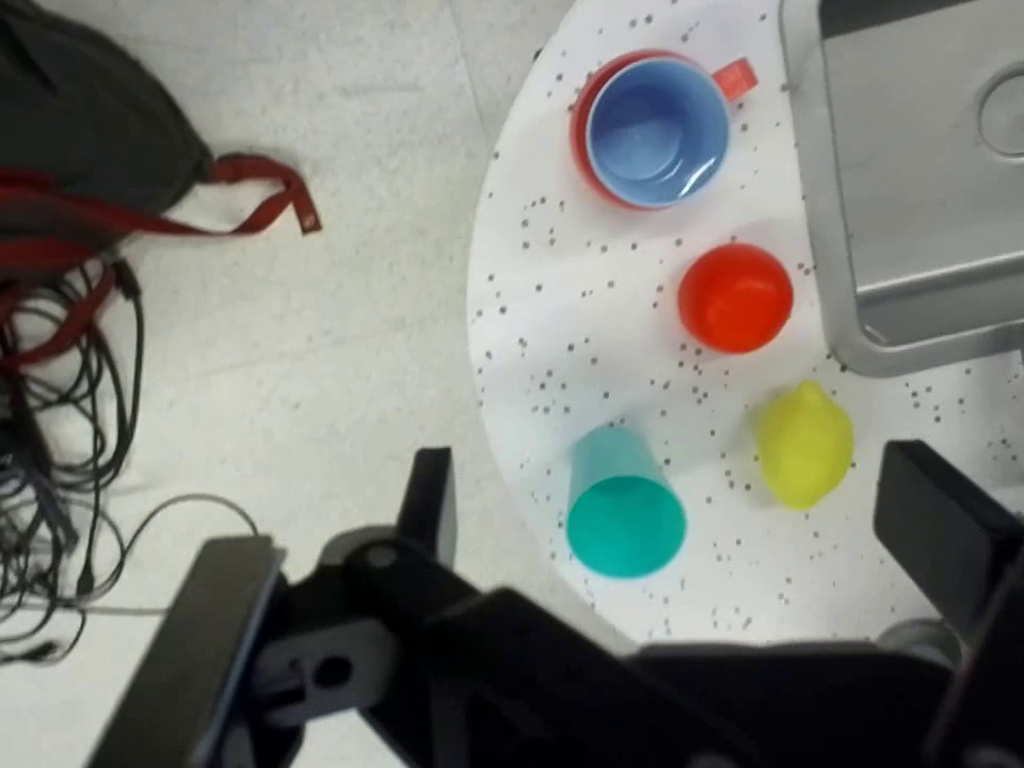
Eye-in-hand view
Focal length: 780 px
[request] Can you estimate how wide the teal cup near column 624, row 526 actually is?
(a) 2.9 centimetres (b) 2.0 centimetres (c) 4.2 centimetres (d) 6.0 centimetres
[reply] (c) 4.2 centimetres
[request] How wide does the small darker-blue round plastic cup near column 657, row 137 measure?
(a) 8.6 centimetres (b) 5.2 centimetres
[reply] (b) 5.2 centimetres
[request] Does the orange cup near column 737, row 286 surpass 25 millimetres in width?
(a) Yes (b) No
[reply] (a) Yes
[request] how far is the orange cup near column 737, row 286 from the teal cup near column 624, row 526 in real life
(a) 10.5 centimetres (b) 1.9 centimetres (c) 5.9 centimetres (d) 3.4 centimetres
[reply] (a) 10.5 centimetres
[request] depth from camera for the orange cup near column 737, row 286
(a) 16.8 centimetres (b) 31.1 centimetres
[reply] (b) 31.1 centimetres
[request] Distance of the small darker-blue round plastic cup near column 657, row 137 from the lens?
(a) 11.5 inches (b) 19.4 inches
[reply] (a) 11.5 inches
